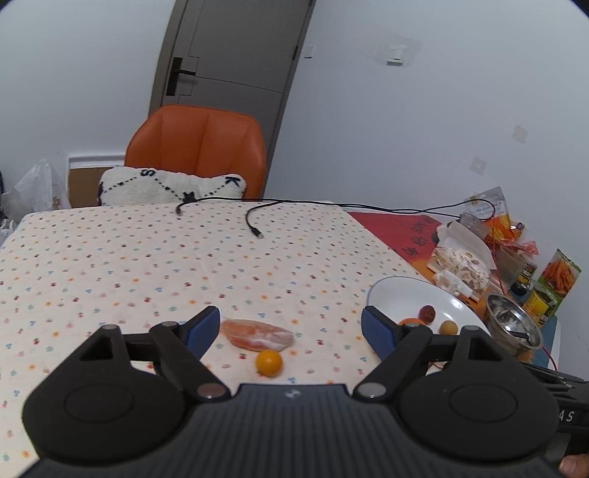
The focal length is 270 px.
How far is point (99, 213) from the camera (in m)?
0.387
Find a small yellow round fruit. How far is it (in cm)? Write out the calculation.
Location: (268, 360)
Endpoints: (255, 363), (282, 363)
Apparent size = 282 − 255 = 27 px
Real size ≈ 2.4 cm
Distance from the camera = focal length × real size / apparent size = 270 × 2.4 / 27 = 24.0 cm
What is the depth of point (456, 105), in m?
0.778
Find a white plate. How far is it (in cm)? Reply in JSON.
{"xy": [399, 298], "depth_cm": 36.3}
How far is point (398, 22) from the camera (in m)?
0.882
